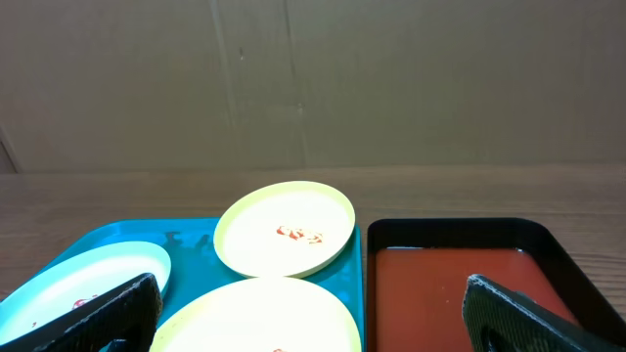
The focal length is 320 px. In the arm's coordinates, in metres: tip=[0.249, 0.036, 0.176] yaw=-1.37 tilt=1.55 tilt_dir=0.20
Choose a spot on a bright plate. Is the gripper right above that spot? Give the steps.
Bright plate: at (284, 230)
Where the gripper would land: below the image
Offset right in the image ≈ -0.057 m
Offset up in the image ≈ 0.284 m
Image right, in the arm's axes = (cos(yaw), sin(yaw)) = (cos(-1.37), sin(-1.37)) = (0.199, -0.980)
Image up, in the arm's axes = (-sin(yaw), cos(yaw)) = (0.980, 0.199)
Move = offset right × image right + offset up × image up = -0.057 × (0.199, -0.980) + 0.284 × (0.980, 0.199) = (0.267, 0.112) m
New position = tip + move = (0.249, 0.036) + (0.267, 0.112) = (0.516, 0.148) m
Distance to move = √(0.267² + 0.112²) = 0.290 m
Lined up (within 0.02 m)? 0.290 ≥ 0.02, so no
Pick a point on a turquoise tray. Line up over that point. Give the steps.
Turquoise tray: at (183, 235)
Where the gripper would land: below the image
Offset right in the image ≈ -0.213 m
Offset up in the image ≈ 0.315 m
Image right, in the arm's axes = (cos(yaw), sin(yaw)) = (cos(-1.37), sin(-1.37)) = (0.199, -0.980)
Image up, in the arm's axes = (-sin(yaw), cos(yaw)) = (0.980, 0.199)
Move = offset right × image right + offset up × image up = -0.213 × (0.199, -0.980) + 0.315 × (0.980, 0.199) = (0.266, 0.271) m
New position = tip + move = (0.249, 0.036) + (0.266, 0.271) = (0.515, 0.307) m
Distance to move = √(0.266² + 0.271²) = 0.380 m
Lined up to begin with (within 0.02 m)? 0.380 ≥ 0.02, so no
